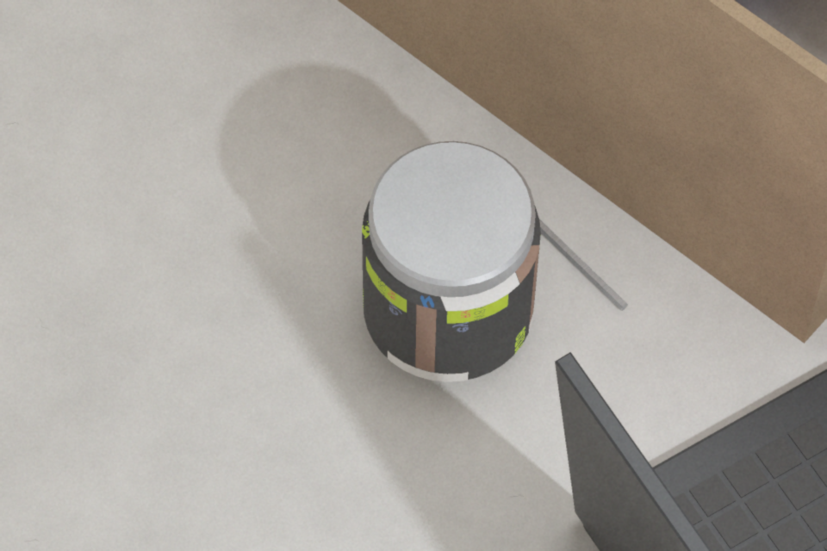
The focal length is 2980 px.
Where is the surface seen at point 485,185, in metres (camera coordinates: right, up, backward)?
(0.034, 0.042, -1.386)

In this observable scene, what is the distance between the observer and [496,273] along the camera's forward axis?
1.37 metres

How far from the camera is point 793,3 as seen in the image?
5.005 ft

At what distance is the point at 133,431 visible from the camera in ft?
4.71

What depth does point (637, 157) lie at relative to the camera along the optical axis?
1.44m

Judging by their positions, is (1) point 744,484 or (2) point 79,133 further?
(2) point 79,133

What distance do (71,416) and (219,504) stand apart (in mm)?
86

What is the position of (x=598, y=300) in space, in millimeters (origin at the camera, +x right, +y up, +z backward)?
(91, -12, -1473)

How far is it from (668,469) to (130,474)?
257 mm

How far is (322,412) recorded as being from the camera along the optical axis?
4.733 ft

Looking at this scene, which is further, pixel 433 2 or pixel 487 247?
pixel 433 2

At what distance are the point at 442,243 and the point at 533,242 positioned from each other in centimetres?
4.7

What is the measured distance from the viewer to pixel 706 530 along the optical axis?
4.596 feet

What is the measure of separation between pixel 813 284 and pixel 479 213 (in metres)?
0.17

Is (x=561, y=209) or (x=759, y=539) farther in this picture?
(x=561, y=209)

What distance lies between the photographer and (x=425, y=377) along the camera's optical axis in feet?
4.74

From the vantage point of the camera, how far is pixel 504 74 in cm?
148.1
